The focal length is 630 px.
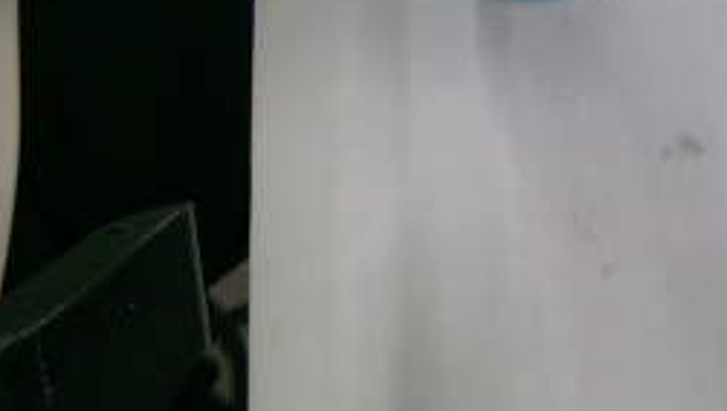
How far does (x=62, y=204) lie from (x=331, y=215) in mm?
189

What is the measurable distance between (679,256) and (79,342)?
0.194m

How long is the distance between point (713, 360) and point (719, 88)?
0.106m

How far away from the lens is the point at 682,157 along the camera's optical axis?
220mm

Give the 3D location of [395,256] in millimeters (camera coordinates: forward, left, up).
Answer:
(219, -12, -17)

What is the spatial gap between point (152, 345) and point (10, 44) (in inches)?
13.64

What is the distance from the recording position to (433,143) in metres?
0.234

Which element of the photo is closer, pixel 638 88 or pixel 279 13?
pixel 638 88

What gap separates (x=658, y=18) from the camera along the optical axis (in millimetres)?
244

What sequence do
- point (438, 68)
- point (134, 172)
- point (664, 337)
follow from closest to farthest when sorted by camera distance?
point (664, 337) → point (438, 68) → point (134, 172)

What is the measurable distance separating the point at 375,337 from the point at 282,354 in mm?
30

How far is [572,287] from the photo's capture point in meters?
0.207

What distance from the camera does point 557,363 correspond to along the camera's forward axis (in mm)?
198

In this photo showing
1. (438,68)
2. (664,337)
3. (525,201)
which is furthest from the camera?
(438,68)

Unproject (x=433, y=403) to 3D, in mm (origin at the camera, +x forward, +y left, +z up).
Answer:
(198, -22, -62)

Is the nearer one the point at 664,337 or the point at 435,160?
the point at 664,337

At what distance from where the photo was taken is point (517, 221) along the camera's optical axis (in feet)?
0.716

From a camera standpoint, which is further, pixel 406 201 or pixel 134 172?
pixel 134 172

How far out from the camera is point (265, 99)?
250mm

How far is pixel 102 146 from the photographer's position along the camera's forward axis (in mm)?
367

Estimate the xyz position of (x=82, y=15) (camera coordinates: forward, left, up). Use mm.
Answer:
(386, 162, 111)

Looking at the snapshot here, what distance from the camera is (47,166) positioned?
0.350 m

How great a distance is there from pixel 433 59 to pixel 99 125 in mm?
210
